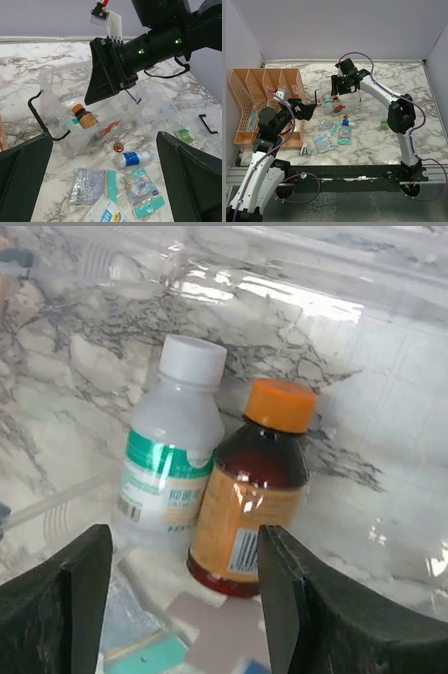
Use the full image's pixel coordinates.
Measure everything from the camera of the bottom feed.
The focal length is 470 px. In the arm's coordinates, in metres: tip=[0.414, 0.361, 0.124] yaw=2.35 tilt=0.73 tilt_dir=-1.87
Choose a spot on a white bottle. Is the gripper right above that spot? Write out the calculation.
White bottle: pixel (165, 443)
Going straight down, the gripper lands at: (240, 484)
Gap right in the picture ≈ -0.035 m
Gap up in the picture ≈ 0.016 m
Picture right, in the arm's axes = (cos(yaw), sin(yaw)) = (cos(2.35), sin(2.35)) = (-0.703, 0.711)
Picture up, in the arm's axes = (-sin(yaw), cos(yaw)) = (-0.711, -0.703)
Move = gap right × picture right + gap up × picture up = -0.035 × (-0.703, 0.711) + 0.016 × (-0.711, -0.703) = (0.013, -0.036) m
Target = tip + move = (0.414, 0.361) + (0.013, -0.036) = (0.427, 0.325) m
Distance to move = √(0.013² + (-0.036)²) = 0.038 m
Lined up (within 0.02 m)? 0.038 ≥ 0.02, so no
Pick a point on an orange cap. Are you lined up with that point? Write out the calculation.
Orange cap: pixel (281, 405)
Going straight down, the gripper lands at: (240, 484)
Gap right in the picture ≈ 0.015 m
Gap up in the picture ≈ 0.033 m
Picture right, in the arm's axes = (cos(yaw), sin(yaw)) = (cos(2.35), sin(2.35)) = (-0.703, 0.711)
Picture up, in the arm's axes = (-sin(yaw), cos(yaw)) = (-0.711, -0.703)
Move = gap right × picture right + gap up × picture up = 0.015 × (-0.703, 0.711) + 0.033 × (-0.711, -0.703) = (-0.034, -0.013) m
Target = tip + move = (0.414, 0.361) + (-0.034, -0.013) = (0.380, 0.348) m
Distance to move = √((-0.034)² + (-0.013)²) = 0.036 m
Lined up (within 0.02 m)? 0.036 ≥ 0.02, so no
